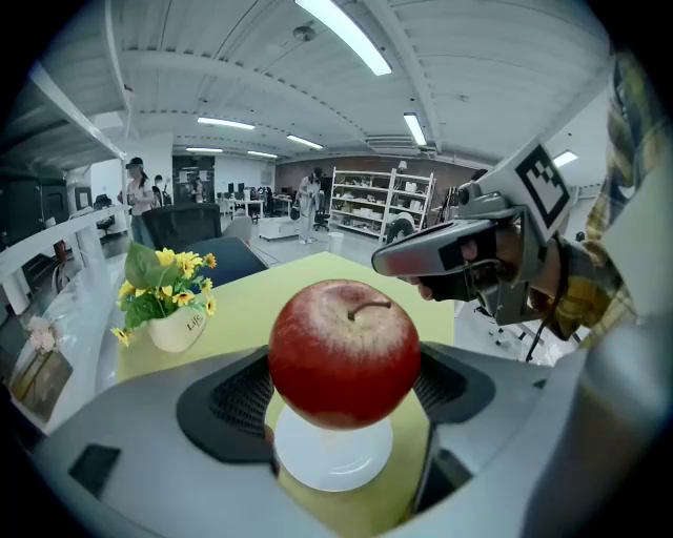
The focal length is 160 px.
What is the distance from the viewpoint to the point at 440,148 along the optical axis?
2.952 m

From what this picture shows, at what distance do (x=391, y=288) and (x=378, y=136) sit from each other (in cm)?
456.8

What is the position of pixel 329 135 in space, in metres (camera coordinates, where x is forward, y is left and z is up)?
(3.662, 0.263, 3.751)

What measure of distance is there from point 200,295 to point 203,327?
136 millimetres

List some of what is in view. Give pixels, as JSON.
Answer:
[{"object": "apple", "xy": [345, 351]}, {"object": "white plate", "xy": [317, 481]}]

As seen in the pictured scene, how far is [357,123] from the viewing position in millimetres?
2939

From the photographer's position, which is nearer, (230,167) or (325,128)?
(325,128)

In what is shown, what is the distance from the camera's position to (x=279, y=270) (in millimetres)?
549

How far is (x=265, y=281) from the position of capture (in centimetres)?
47.6

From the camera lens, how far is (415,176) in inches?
143.83

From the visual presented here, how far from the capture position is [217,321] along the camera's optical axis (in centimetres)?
29.4

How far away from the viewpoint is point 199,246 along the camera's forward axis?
1.802 feet

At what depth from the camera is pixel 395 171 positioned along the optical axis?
143.17 inches

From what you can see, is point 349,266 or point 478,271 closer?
point 478,271

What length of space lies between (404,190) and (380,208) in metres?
0.839

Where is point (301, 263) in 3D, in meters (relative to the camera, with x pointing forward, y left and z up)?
(0.630, 0.152, 0.024)

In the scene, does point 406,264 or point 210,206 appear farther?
point 210,206

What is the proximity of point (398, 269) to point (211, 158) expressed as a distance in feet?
24.361
